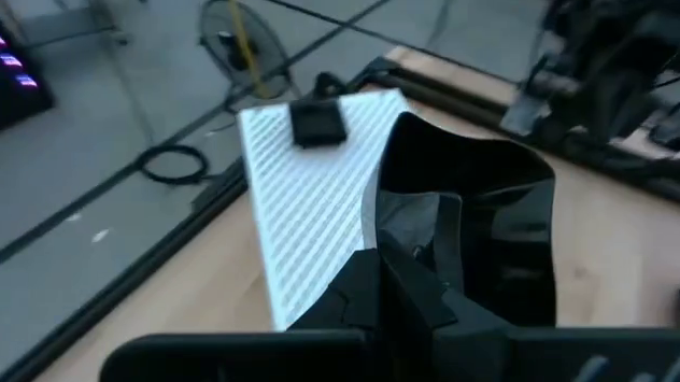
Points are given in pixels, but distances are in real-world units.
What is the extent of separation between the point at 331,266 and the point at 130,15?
3260mm

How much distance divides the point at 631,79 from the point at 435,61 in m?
0.43

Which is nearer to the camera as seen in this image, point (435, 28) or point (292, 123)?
point (292, 123)

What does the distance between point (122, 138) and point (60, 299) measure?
91.4 cm

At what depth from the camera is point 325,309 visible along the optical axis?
66 millimetres

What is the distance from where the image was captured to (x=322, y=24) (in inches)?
106.06

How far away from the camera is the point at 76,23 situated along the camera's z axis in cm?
242.1

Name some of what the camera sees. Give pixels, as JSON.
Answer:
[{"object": "plate", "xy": [479, 229]}]

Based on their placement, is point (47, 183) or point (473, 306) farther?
point (47, 183)

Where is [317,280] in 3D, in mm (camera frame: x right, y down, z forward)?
(-19, 76, 297)

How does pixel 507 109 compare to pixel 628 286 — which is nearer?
pixel 628 286

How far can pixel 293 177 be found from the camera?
37.4 cm

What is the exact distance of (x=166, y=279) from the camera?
0.44 meters

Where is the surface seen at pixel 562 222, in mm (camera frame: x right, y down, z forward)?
(334, 47, 519)

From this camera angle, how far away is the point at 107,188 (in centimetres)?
166.3

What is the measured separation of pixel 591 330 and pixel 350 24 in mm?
2980

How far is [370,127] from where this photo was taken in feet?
1.42

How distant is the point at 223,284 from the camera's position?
0.44 meters
